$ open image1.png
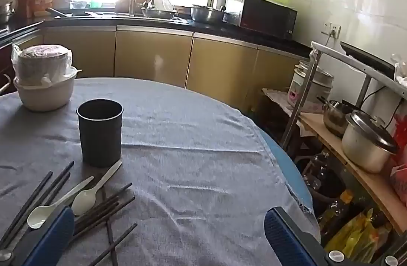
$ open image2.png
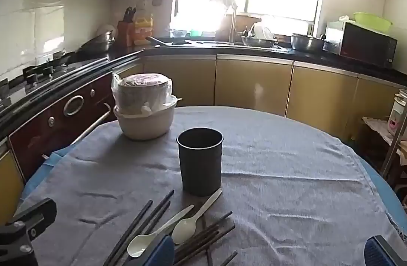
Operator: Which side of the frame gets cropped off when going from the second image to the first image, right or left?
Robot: left
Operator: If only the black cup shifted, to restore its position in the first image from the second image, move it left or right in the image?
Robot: left
